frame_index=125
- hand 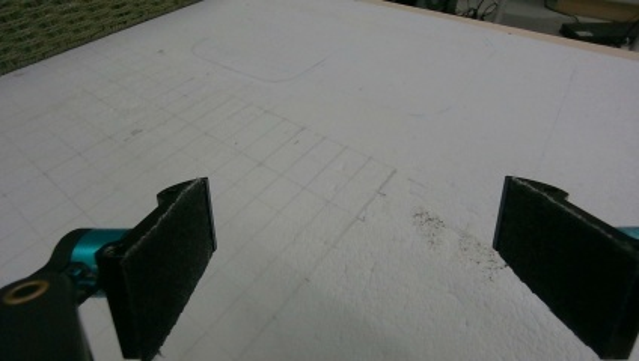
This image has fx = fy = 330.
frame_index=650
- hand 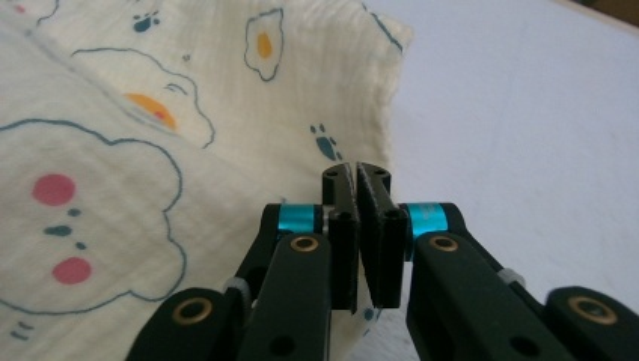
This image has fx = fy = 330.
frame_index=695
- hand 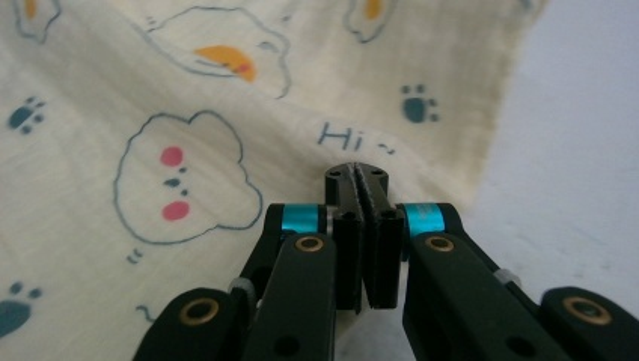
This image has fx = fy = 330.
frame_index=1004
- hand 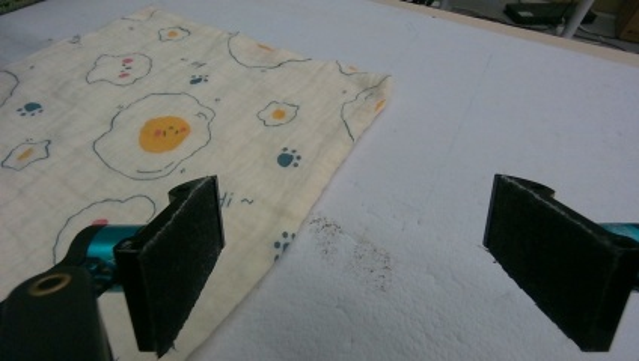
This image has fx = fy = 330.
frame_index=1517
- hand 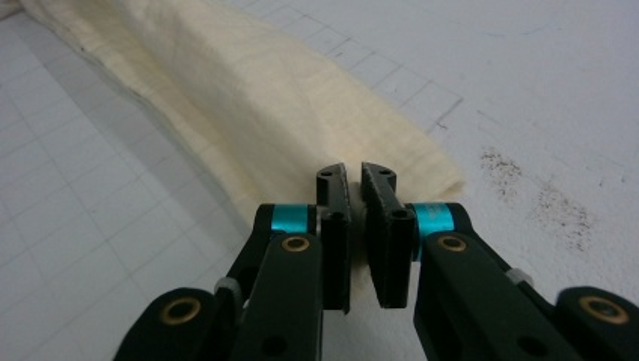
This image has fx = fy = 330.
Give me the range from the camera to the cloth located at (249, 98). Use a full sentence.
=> The cloth located at (249, 98) appears at a camera distance of 11.9 centimeters.
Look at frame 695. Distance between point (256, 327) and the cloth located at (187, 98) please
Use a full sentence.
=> The actual distance between point (256, 327) and the cloth located at (187, 98) is close to 9.4 centimeters.
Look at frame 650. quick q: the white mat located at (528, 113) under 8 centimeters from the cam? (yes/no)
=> No
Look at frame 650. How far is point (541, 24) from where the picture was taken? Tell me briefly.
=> The camera sees point (541, 24) at a depth of 24.4 centimeters.
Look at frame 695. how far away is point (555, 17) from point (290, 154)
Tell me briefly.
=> The distance from point (290, 154) to point (555, 17) is 16.9 centimeters.
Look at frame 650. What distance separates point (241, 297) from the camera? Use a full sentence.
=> The estimated depth of point (241, 297) from the camera is 6.1 centimeters.
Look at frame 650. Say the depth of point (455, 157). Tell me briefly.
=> Point (455, 157) is at a depth of 15.6 centimeters.
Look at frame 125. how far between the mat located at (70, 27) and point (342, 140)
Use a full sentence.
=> The Euclidean distance from the mat located at (70, 27) to point (342, 140) measures 34.1 centimeters.
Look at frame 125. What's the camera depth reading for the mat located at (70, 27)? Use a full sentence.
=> The scene depth at the mat located at (70, 27) is 35.5 centimeters.
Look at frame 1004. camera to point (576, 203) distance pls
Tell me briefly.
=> Point (576, 203) appears at a camera distance of 18.6 centimeters.
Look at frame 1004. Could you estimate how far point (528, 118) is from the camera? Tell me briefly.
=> In camera coordinates, point (528, 118) has a depth of 23.7 centimeters.
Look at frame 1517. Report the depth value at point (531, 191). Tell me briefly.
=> Measured from the camera, point (531, 191) is 13.8 centimeters away.
